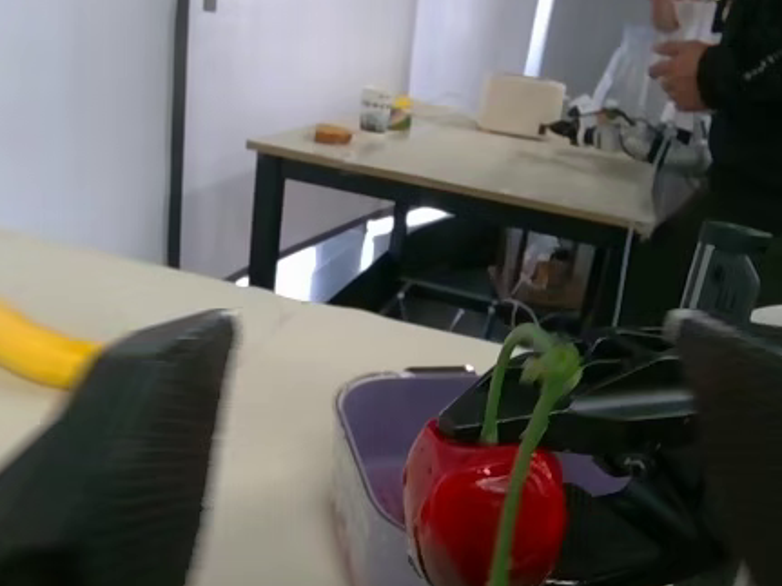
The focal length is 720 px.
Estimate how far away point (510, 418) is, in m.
0.13
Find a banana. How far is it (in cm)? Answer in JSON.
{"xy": [51, 360], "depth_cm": 49.1}
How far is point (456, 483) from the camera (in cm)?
10.8
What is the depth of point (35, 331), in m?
0.51
